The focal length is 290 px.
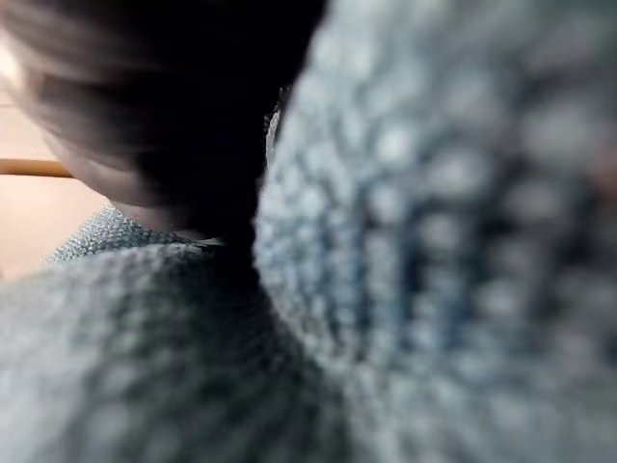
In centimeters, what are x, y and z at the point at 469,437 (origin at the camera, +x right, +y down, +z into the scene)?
(1.2, 1.3, 2.0)

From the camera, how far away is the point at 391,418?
26 mm

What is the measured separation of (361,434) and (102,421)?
0.78 inches

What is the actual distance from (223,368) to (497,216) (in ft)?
0.085

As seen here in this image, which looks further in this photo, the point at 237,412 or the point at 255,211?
the point at 255,211

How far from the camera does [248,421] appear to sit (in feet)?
0.076

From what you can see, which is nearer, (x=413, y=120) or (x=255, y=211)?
(x=413, y=120)

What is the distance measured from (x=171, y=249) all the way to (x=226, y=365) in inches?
1.09

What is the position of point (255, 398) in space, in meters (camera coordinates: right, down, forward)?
(-0.004, 0.014, 0.025)

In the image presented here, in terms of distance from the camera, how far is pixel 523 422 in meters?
0.019

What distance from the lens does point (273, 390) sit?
2.7 cm

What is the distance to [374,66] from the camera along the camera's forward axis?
26 millimetres

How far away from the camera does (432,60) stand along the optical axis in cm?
2.3

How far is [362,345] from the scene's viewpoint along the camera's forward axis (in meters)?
0.032

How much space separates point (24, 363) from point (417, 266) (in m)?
0.032

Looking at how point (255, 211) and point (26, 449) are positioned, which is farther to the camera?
point (255, 211)

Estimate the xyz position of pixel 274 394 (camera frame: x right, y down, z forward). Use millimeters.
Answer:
(-2, 14, 26)

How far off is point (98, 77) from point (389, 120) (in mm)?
36

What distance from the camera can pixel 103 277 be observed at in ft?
0.115

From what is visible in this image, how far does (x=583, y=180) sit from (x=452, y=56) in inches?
0.51

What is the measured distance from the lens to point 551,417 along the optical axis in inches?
0.73
